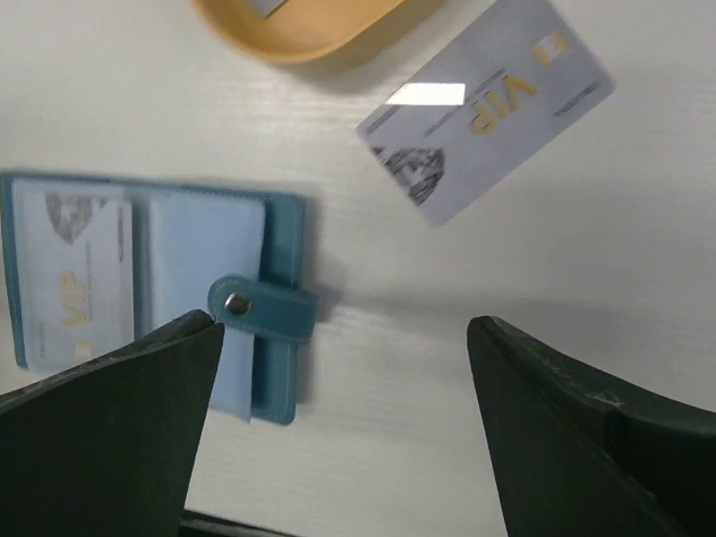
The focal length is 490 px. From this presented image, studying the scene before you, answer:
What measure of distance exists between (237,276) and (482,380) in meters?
0.098

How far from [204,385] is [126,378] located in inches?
1.88

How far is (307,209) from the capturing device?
21.3cm

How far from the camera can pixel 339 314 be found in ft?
0.723

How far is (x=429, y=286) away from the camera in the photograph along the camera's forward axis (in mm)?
210

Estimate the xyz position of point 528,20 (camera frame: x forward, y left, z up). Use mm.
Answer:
(182, -64, 93)

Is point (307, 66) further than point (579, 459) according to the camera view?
Yes

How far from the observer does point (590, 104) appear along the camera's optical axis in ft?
0.603

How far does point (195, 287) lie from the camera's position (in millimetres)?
211

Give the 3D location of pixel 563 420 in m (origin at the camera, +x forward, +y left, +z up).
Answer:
(0.086, -0.036, -0.027)

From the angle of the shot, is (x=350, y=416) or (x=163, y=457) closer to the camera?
(x=163, y=457)

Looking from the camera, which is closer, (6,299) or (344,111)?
(344,111)

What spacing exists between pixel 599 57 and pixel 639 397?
0.144 m

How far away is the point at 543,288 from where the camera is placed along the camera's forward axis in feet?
0.659

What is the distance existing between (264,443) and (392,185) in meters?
0.141

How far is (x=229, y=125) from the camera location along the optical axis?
0.696 feet

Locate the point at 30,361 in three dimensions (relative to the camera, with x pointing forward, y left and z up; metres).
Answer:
(0.239, 0.163, -0.047)

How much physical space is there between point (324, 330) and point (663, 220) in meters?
0.145

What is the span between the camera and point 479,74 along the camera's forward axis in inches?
7.44

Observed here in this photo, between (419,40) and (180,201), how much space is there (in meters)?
0.118

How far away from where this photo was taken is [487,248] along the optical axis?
202 millimetres

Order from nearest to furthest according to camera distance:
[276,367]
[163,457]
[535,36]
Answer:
[163,457] → [535,36] → [276,367]

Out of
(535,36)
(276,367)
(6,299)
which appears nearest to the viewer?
(535,36)
